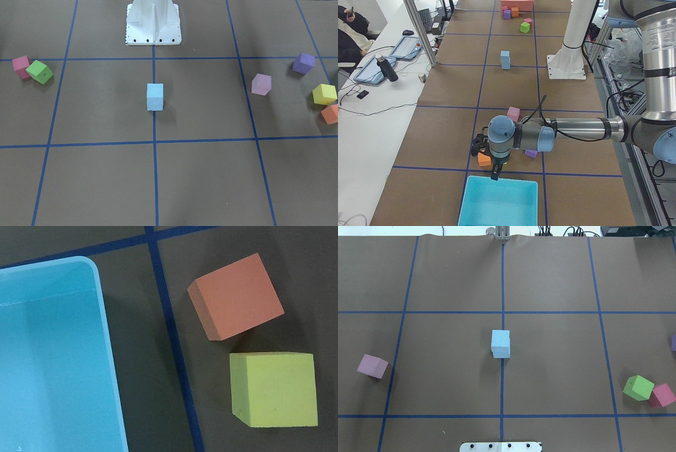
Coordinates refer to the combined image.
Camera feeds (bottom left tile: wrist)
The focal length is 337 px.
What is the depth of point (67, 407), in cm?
35.5
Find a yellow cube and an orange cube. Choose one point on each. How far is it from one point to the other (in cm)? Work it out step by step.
Yellow cube: at (273, 388), depth ≈ 30.0 cm
Orange cube: at (234, 295), depth ≈ 30.5 cm
Gap in the image plane ≈ 9.0 cm
Depth gap = 30.5 − 30.0 = 0.5 cm
Total distance = √(gap in the image plane² + depth gap²) = √(9.0² + 0.5²) = 9.0 cm
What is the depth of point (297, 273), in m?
0.361
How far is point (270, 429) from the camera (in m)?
0.354
